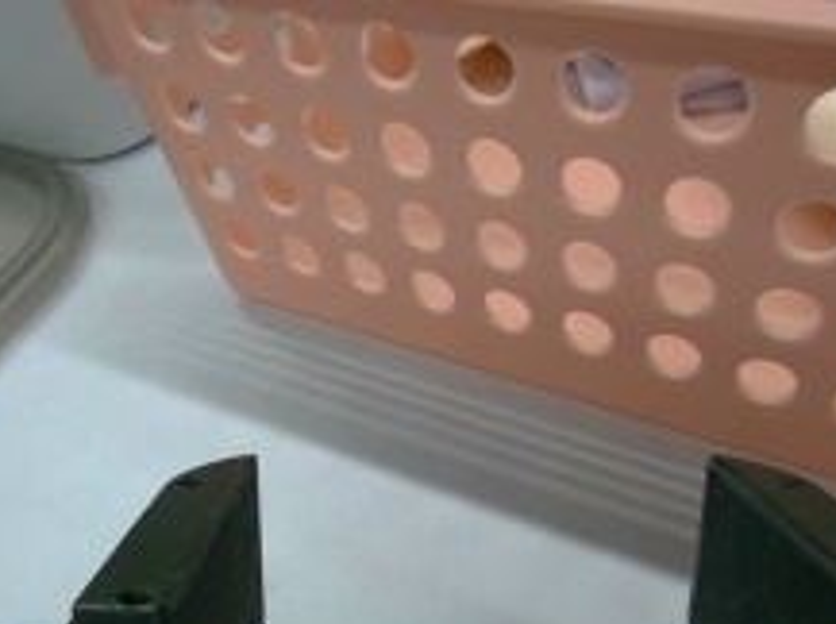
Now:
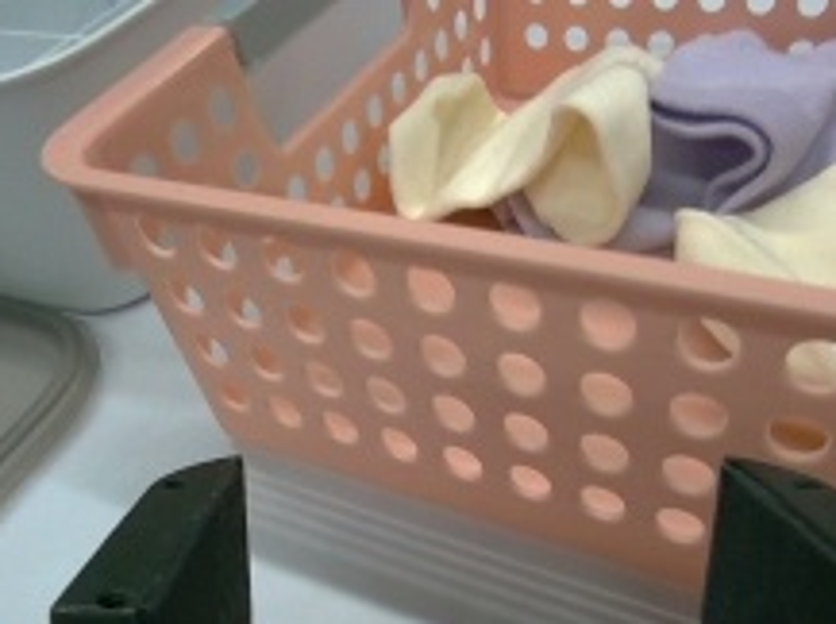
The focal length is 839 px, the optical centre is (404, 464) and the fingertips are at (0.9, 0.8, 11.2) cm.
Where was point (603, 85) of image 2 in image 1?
out of view
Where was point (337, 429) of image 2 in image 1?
[360, 275]
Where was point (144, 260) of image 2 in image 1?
[133, 59]
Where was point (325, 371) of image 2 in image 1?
[349, 201]
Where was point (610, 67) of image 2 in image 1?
out of view
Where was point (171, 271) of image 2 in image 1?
[166, 73]
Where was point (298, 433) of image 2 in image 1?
[315, 282]
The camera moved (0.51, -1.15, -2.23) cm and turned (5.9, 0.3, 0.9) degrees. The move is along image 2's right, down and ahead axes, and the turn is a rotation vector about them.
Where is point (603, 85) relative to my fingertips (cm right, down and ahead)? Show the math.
Match in image 1: out of view, so can't triangulate
Depth by eye ≈ 20.4 cm
Right of the camera = (x - centre x) · depth / focal length = (603 - 404) · 20.4 / 839 = 4.8 cm
Down from the camera = (y - centre y) · depth / focal length = (85 - 464) · 20.4 / 839 = -9.2 cm
Offset = (right, down, depth) - fingertips = (4.8, -9.2, 20.4) - (0.9, 0.8, 11.2) = (3.9, -10.0, 9.2) cm
Between the fingers? no
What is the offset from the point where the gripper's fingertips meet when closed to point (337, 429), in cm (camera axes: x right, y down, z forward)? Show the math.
Match in image 1: (360, 275)
Lens distortion: small
Corrected for the turn = (360, 275) rotated by (-5.9, -0.3, -0.9) degrees = (354, 365)
Parallax in y = 365 - 429 = -64 px
Pixels from centre = 365 - 464 = -99 px
Depth = (focal length · move down - pixels from centre · move ahead) / parallax = (839 · (-1.15) - (-99) · (-2.23)) / (-64) = (-964.85 - 220.77) / (-64) = -1185.62 / (-64) = 18.5 cm
Right of the camera = (x - centre x) · depth / focal length = (337 - 404) · 18.5 / 839 = -1.5 cm
Down from the camera = (y - centre y) · depth / focal length = (429 - 464) · 18.5 / 839 = -0.8 cm
Offset = (right, down, depth) - fingertips = (-1.5, -0.8, 18.5) - (0.9, 0.8, 11.2) = (-2.4, -1.6, 7.3) cm
Between the fingers? no
